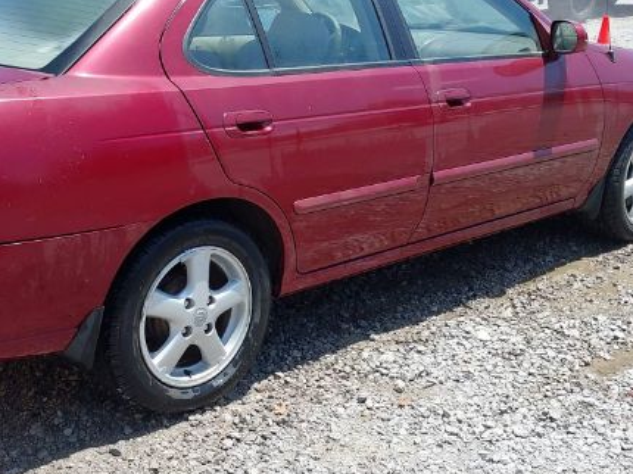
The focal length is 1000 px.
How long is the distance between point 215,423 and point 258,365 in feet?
1.58

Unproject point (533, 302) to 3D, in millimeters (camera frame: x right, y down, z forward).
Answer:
(952, 285, 4539)

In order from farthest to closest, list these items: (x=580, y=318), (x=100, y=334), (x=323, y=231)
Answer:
(x=580, y=318) > (x=323, y=231) > (x=100, y=334)

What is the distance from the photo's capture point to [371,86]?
377cm

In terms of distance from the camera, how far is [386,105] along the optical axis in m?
3.80

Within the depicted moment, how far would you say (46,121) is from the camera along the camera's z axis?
2.83 metres

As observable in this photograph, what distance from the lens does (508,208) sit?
452 cm

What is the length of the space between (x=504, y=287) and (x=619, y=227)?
2.88 ft

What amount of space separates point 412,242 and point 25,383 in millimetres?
1623

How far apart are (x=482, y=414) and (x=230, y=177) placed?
1.20 metres

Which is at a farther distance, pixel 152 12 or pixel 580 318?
pixel 580 318

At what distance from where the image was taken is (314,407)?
11.6 feet

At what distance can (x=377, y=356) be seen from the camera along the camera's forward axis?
394 cm

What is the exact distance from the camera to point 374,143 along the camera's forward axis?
3.76m

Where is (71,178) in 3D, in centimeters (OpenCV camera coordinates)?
(-72, -17, 287)

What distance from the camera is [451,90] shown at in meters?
4.06

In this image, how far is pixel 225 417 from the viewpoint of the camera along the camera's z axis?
346cm

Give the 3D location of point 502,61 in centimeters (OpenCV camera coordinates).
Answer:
(80, -76, 437)

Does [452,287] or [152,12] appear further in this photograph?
[452,287]

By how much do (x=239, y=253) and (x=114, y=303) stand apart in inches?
20.2

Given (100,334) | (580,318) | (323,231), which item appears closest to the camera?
(100,334)

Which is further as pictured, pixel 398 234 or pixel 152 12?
pixel 398 234

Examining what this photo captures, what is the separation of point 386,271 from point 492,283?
50 centimetres
